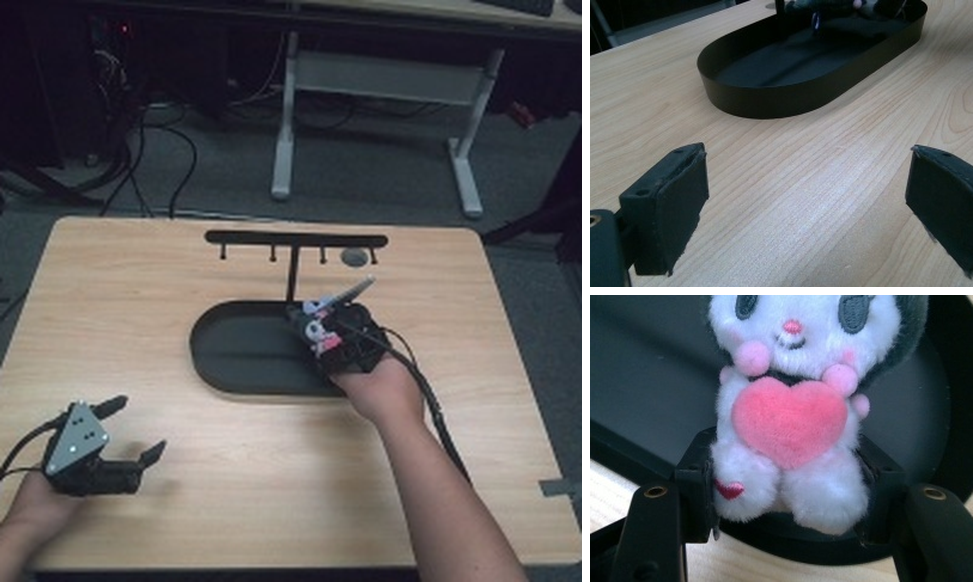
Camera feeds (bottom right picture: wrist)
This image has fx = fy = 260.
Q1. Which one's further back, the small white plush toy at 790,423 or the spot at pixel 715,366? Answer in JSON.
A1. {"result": "spot at pixel 715,366"}

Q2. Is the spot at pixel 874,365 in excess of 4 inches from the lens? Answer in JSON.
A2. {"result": false}

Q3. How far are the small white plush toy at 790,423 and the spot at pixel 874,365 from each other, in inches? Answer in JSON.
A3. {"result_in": 1.1}

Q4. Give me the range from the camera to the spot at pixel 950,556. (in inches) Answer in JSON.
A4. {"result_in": 2.0}

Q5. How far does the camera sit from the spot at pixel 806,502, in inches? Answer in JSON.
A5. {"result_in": 2.5}

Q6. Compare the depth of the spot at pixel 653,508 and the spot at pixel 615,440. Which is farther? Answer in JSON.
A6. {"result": "spot at pixel 615,440"}

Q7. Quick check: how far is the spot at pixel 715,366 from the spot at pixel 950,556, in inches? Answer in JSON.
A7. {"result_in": 5.1}

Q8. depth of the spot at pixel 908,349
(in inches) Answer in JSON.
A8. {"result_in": 2.6}

